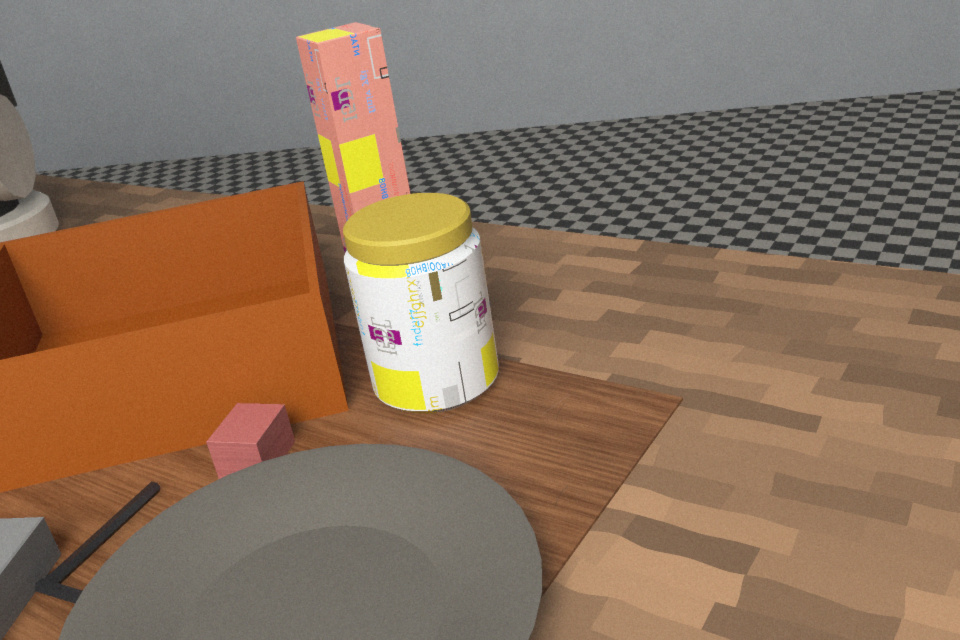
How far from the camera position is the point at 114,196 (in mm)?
1023

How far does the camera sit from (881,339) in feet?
1.845

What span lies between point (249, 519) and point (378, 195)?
0.251 metres

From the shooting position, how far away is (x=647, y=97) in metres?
3.177

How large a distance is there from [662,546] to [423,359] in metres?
0.175

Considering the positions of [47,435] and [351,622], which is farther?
[47,435]

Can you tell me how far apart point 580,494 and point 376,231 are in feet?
0.601

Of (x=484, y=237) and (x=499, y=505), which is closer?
(x=499, y=505)

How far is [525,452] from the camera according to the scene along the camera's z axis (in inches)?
20.00

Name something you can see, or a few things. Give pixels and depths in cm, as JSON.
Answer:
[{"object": "jar", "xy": [421, 301], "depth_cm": 51.2}, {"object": "block", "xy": [250, 437], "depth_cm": 50.9}]

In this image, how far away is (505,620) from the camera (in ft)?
1.253

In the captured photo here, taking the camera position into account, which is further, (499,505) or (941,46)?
(941,46)

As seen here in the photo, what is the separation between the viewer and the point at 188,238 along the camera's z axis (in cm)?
71.0

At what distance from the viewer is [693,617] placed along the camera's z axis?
1.292ft

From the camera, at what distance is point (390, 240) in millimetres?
501

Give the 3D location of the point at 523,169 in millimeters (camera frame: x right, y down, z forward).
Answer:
(138, -478, 2906)

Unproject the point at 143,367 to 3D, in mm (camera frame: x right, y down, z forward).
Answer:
(-194, 27, 527)

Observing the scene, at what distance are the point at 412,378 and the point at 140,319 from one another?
0.966ft
